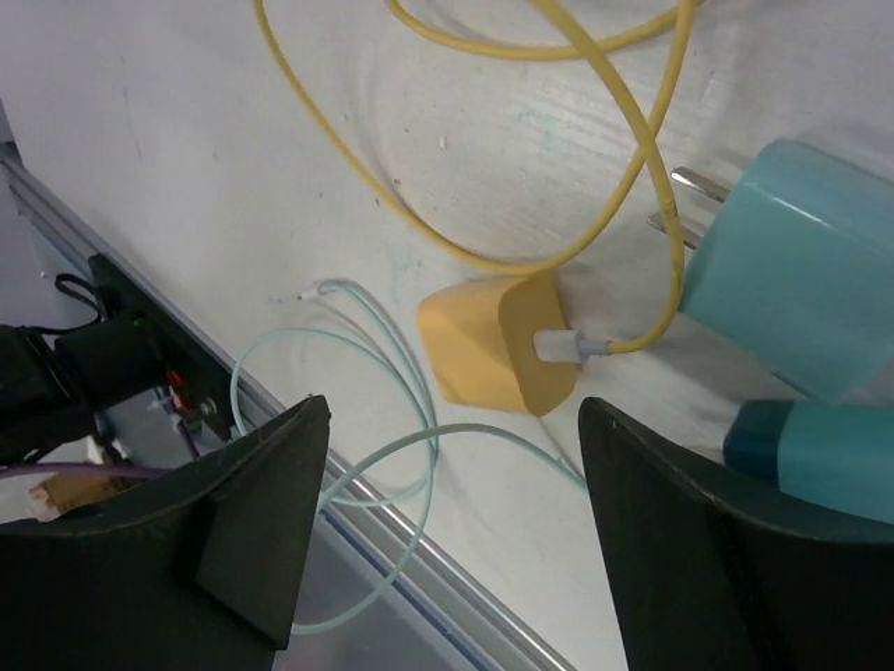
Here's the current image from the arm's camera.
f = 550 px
From the wrist camera, does the teal plug at pixel x=796, y=264 show up left or right of the gripper? Reply in plain English.
Easy: right.
Check whether the yellow charger at pixel x=496, y=343 sits less than 1.1cm away from the jaw tips. (Y/N)
N
